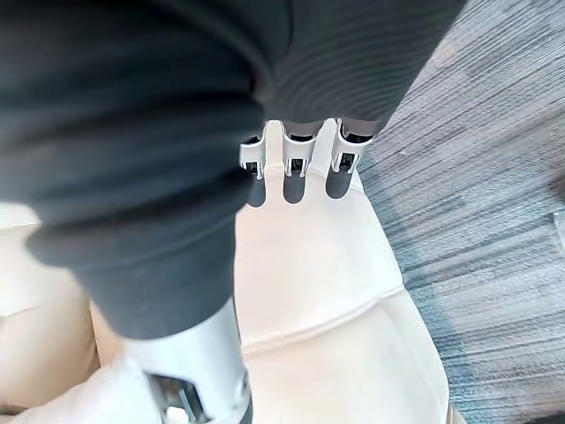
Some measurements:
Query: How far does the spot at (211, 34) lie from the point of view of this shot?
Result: About 45 mm
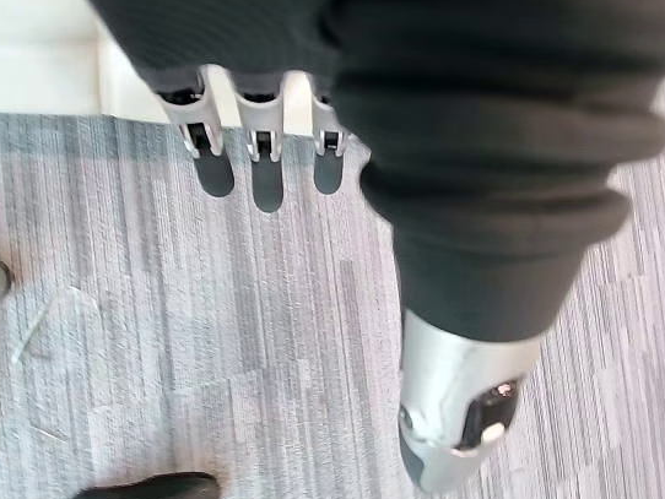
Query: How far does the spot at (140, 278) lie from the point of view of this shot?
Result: About 535 mm
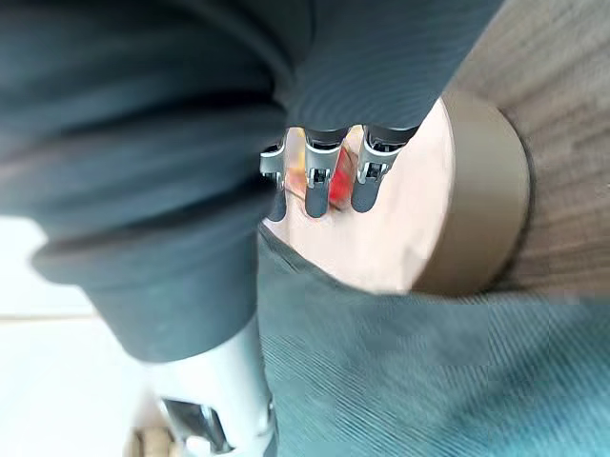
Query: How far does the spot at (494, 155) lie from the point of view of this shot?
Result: About 524 mm
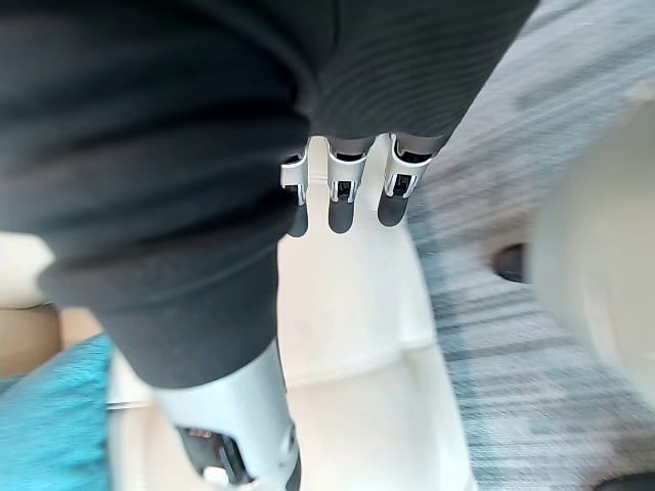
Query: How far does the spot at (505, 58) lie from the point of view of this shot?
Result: About 547 mm
